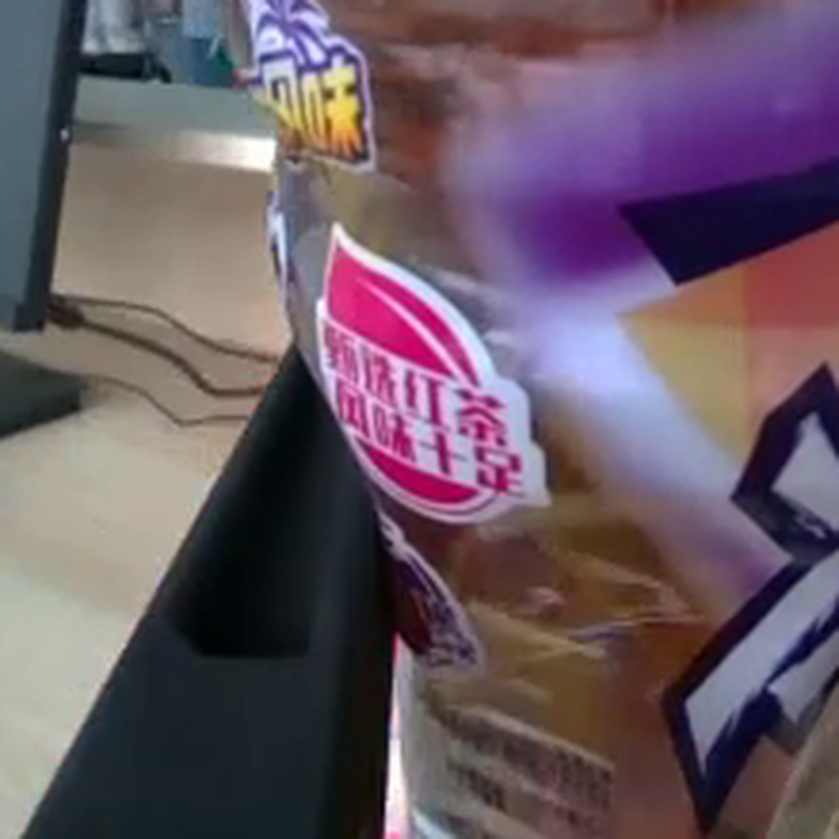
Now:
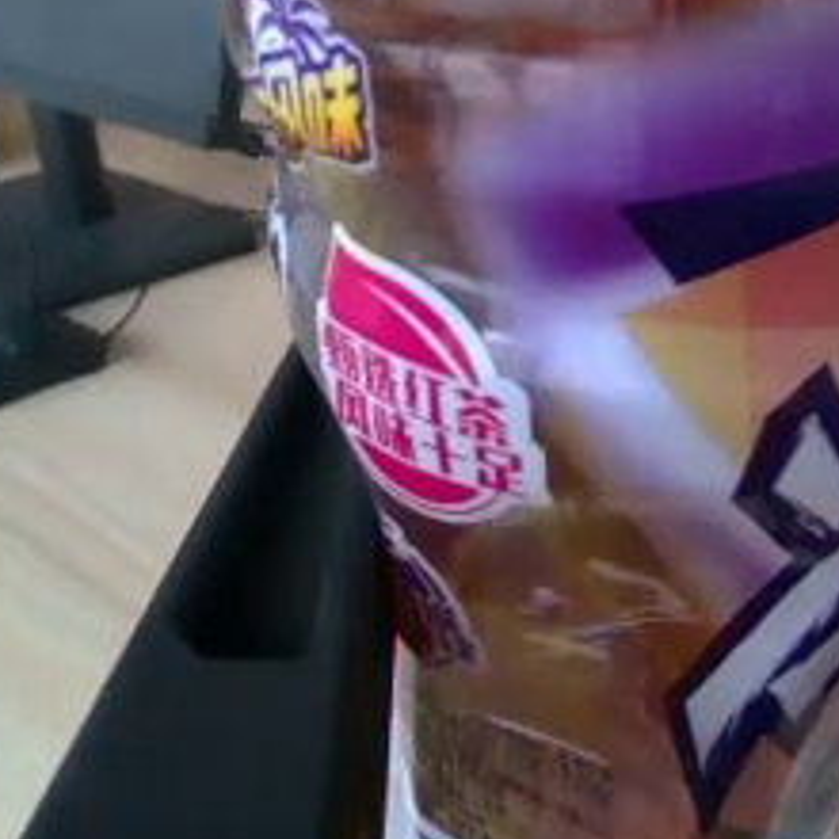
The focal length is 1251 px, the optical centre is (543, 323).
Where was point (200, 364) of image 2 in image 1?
[14, 533]
